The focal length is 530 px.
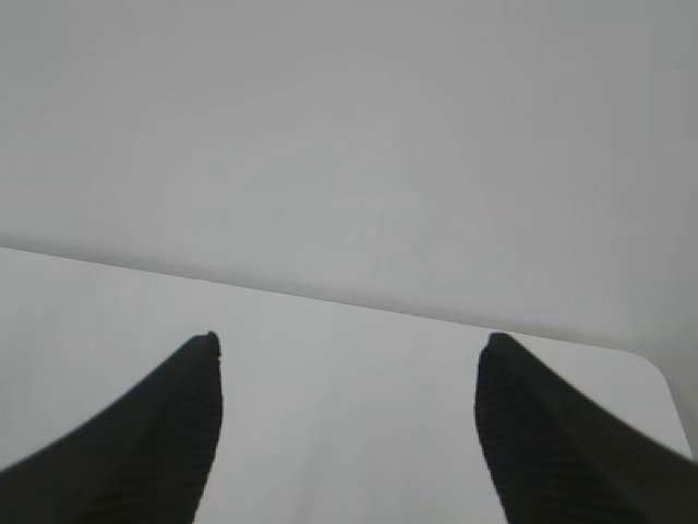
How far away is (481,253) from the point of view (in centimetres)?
48.4

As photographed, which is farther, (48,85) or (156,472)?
(48,85)

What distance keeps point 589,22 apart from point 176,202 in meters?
0.376

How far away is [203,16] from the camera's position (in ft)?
1.270

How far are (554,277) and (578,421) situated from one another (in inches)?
16.98

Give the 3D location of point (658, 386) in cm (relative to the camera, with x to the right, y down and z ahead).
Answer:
(27.0, 12.7, 47.5)

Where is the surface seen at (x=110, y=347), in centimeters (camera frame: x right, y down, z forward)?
(-21.5, 9.4, 48.2)

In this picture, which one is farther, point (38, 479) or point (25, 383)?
point (25, 383)

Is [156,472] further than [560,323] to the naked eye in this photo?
No

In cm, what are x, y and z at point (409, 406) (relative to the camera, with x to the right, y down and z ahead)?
(4.8, 13.6, 44.5)

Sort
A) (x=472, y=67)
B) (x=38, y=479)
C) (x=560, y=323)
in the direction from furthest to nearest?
(x=560, y=323)
(x=472, y=67)
(x=38, y=479)

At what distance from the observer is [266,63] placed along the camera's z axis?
40.2 cm

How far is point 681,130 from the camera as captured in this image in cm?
38.0

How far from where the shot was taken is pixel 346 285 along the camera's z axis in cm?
54.1

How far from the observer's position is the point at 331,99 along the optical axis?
41.2 centimetres

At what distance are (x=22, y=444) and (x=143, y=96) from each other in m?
0.284

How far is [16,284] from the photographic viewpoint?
1.772ft

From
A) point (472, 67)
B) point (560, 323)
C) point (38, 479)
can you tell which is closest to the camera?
point (38, 479)

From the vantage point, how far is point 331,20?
37.3cm

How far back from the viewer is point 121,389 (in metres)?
0.447

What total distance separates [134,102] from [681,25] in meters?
0.402

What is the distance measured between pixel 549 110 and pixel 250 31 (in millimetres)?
223

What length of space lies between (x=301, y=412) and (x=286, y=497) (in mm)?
70
